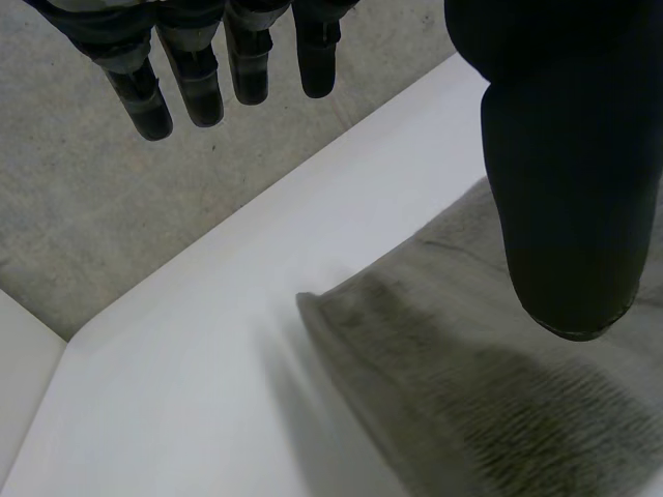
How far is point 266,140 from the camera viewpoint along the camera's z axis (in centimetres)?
65.2

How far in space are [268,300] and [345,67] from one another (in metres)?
0.457

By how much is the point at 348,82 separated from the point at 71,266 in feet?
1.702

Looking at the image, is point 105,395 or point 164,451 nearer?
point 164,451

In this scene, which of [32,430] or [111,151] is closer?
[32,430]

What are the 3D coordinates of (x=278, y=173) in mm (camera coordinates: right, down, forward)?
(-90, -130, 672)

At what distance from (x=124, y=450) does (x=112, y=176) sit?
0.416 meters

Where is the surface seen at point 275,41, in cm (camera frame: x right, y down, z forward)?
(-8.7, -31.9, 61.4)

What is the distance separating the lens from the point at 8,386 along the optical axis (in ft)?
1.533

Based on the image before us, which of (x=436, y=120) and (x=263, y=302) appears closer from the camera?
(x=263, y=302)

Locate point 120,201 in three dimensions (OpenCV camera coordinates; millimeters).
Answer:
(-315, -75, 601)

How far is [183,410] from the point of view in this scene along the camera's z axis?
305mm

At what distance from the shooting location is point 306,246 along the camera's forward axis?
42.9 cm

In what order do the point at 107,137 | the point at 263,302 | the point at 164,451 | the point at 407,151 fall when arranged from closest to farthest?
the point at 164,451 → the point at 263,302 → the point at 407,151 → the point at 107,137

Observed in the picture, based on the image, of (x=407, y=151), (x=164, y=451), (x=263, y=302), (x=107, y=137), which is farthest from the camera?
(x=107, y=137)

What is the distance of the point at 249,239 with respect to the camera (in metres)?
0.534

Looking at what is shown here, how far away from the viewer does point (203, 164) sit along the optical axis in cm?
62.8

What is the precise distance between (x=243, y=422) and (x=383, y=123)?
1.612ft

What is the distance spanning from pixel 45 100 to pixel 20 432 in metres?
0.409

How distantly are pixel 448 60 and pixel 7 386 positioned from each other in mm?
795

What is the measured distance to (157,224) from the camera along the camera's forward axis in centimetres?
62.8

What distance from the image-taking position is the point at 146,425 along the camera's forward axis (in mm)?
317

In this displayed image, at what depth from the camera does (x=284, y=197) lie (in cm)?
59.2
